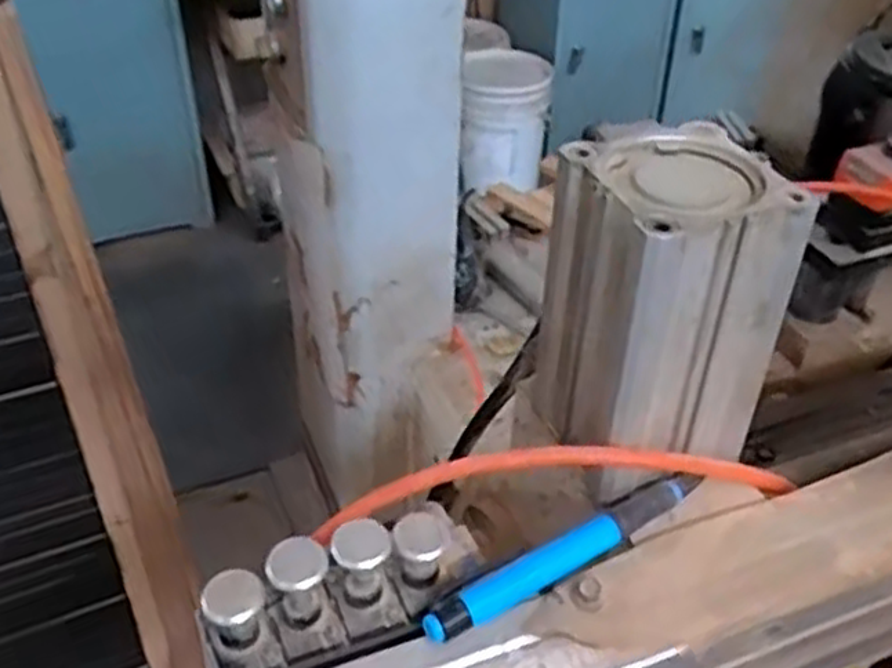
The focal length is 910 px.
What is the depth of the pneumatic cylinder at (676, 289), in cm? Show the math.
Edges: (695, 120), (695, 454)
Physical span across the line of sight ≈ 12.1 cm
Apparent span = 454 - 120 = 334 px
Depth = focal length · physical span / apparent span = 910 · 12.1 / 334 = 33.0 cm
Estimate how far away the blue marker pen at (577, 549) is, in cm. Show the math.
Edges: (425, 632), (699, 479)
Physical span across the line of sight ≈ 10.9 cm
Apparent span = √((699 - 425)² + (632 - 479)²) = 314 px
Depth = focal length · physical span / apparent span = 910 · 10.9 / 314 = 31.6 cm
